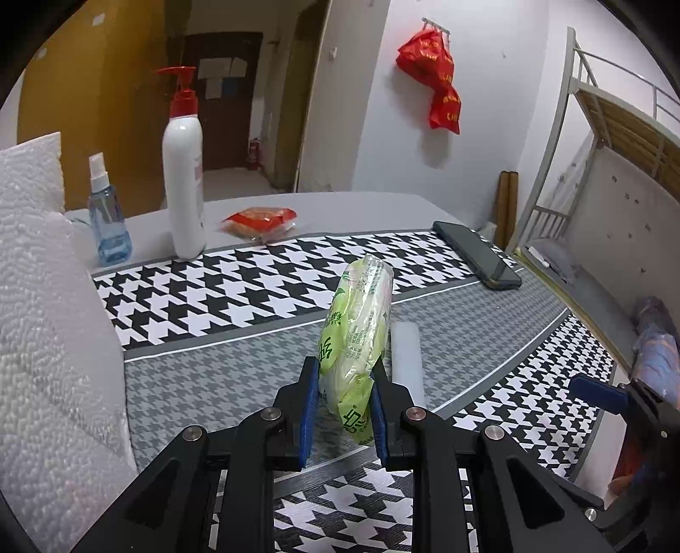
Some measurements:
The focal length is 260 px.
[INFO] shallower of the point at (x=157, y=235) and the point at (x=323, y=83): point at (x=157, y=235)
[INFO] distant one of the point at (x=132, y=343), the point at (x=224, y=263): point at (x=224, y=263)
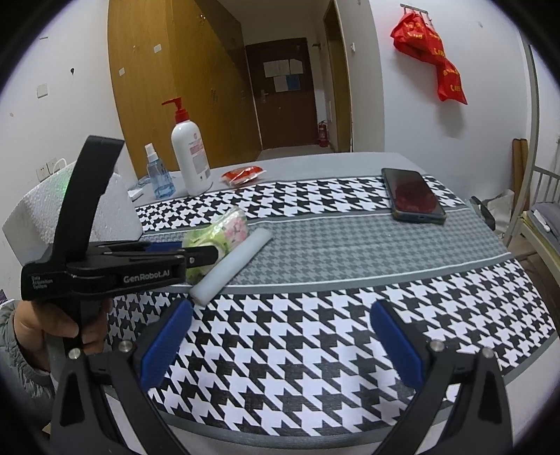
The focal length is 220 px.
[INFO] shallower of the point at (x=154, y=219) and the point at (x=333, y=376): point at (x=333, y=376)
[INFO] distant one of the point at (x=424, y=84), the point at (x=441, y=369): point at (x=424, y=84)
